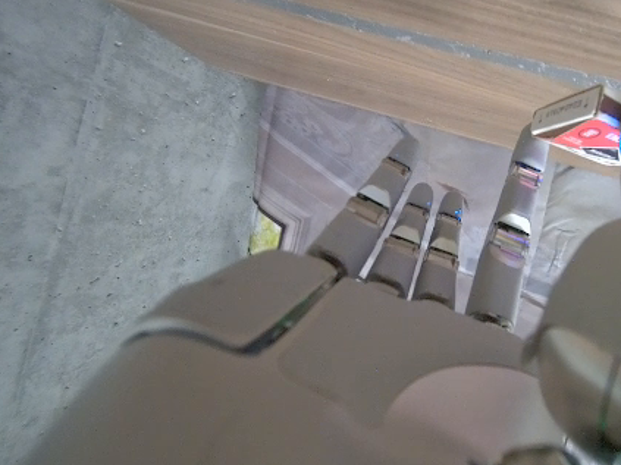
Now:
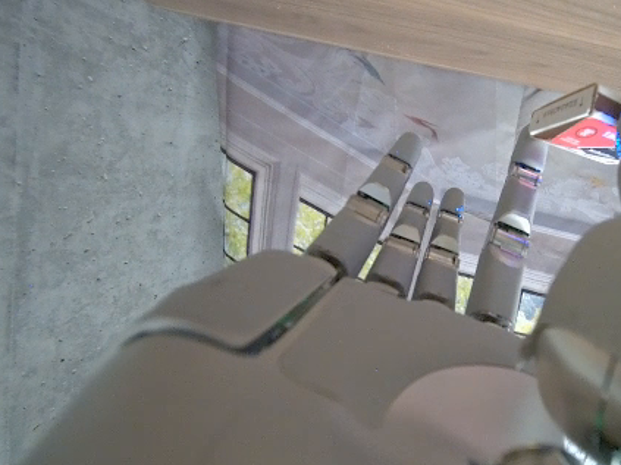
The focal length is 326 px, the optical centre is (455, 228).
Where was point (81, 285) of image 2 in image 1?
[98, 329]
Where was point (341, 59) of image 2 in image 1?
[380, 125]
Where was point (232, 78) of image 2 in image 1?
[274, 134]
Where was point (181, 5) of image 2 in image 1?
[236, 68]
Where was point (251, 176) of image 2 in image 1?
[281, 229]
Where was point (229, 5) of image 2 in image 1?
[282, 73]
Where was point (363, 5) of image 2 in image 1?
[411, 87]
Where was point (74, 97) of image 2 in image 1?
[125, 148]
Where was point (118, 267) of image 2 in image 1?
[136, 311]
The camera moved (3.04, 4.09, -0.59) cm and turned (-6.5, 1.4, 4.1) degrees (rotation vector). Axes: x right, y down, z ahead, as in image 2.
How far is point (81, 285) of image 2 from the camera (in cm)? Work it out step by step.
In image 1: (98, 329)
Lens distortion: small, but non-square pixels can throw off triangulation
Estimated depth ≈ 46.6 cm
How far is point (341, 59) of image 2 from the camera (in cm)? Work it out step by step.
In image 1: (380, 125)
Lens distortion: small, but non-square pixels can throw off triangulation
Estimated depth ≈ 50.6 cm
